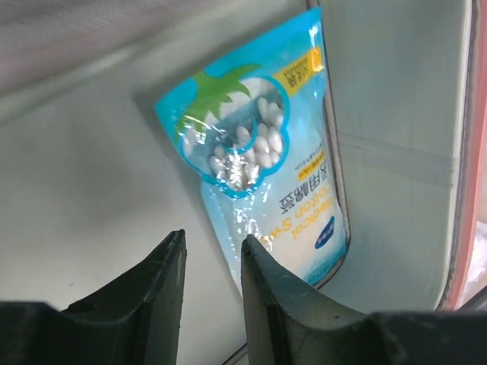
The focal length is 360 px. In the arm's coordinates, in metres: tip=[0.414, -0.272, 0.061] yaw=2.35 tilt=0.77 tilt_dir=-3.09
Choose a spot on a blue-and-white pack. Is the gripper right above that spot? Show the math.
Blue-and-white pack: at (242, 113)
Spot straight below the gripper: (175, 218)
Gap right in the image: about 0.024 m
Gap up in the image: about 0.051 m
Image right, in the arm's axes = (cos(yaw), sin(yaw)) = (cos(2.35), sin(2.35)) = (-0.703, 0.711)
Image up, in the arm's axes = (-sin(yaw), cos(yaw)) = (-0.711, -0.703)
Move = gap right * image right + gap up * image up = 0.024 * (-0.703, 0.711) + 0.051 * (-0.711, -0.703) = (-0.053, -0.019) m
New position = tip + move = (0.414, -0.272) + (-0.053, -0.019) = (0.361, -0.291) m
Length of the move = sqrt((-0.053)^2 + (-0.019)^2) = 0.056 m
Lined up (within 0.02 m)? 0.056 >= 0.02, so no
